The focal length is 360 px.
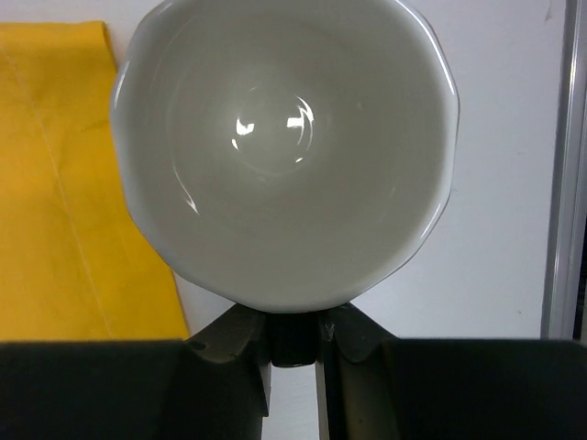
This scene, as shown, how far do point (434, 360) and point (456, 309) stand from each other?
0.746 feet

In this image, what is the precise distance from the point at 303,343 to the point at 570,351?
8.3 centimetres

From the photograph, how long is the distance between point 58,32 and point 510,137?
9.26 inches

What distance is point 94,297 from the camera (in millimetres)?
197

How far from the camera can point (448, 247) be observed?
22.1cm

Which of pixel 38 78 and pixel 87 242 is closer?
pixel 38 78

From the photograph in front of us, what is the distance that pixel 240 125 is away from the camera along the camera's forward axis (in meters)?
0.109

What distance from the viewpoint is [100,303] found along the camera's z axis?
7.84 inches

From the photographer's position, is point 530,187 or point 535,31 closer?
point 535,31

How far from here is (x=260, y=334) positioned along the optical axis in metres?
0.090

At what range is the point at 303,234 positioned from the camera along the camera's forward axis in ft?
0.348

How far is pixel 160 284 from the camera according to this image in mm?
202

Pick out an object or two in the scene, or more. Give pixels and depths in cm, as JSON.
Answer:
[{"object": "white bowl", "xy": [284, 156], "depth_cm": 11.4}, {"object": "yellow placemat", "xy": [63, 183], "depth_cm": 17.9}]

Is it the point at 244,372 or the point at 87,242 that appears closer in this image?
the point at 244,372

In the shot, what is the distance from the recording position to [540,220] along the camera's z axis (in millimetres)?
223

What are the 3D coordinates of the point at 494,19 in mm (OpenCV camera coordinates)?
(101, -104, 183)

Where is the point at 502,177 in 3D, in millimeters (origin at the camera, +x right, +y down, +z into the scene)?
(120, -26, 210)

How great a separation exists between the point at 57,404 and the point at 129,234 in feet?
0.578
